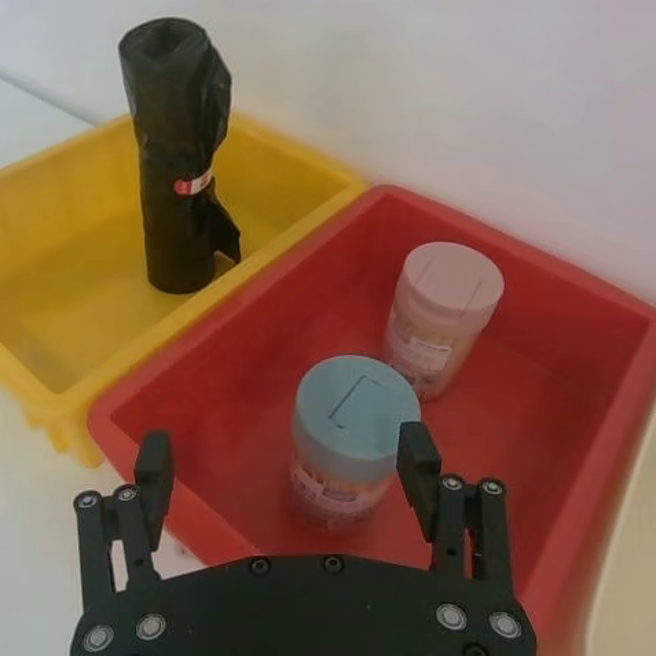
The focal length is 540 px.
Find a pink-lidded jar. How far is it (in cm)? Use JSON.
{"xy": [444, 312], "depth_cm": 25.9}
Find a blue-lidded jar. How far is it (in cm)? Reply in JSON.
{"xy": [356, 436], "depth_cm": 20.5}
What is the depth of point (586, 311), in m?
0.30
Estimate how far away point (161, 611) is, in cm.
10.4
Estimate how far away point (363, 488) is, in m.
0.22
